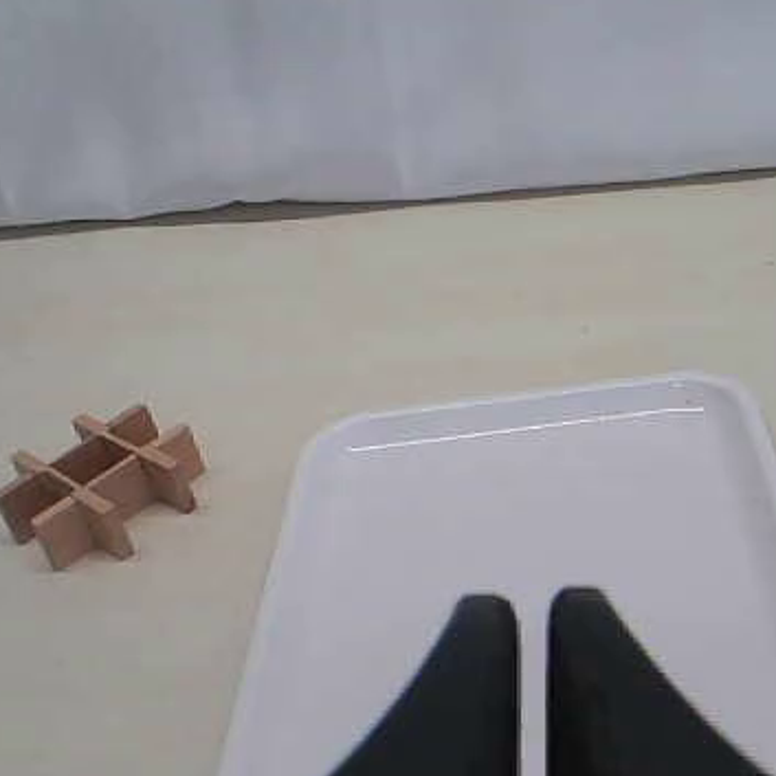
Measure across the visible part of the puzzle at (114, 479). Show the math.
Real span ≈ 8.2 cm
Edges: (16, 537), (190, 435)
Apparent span = √((190 − 16)² + (537 − 435)²) = 202 px
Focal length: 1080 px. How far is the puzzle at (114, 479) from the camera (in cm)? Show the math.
Depth = focal length × real span / apparent span = 1080 × 8.2 / 202 = 43.8 cm
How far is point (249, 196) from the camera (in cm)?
70.5
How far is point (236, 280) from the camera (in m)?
0.64
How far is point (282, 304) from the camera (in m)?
0.61
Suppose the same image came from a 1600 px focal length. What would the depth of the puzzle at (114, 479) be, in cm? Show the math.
Depth = focal length × real span / apparent span = 1600 × 8.2 / 202 = 65.0 cm
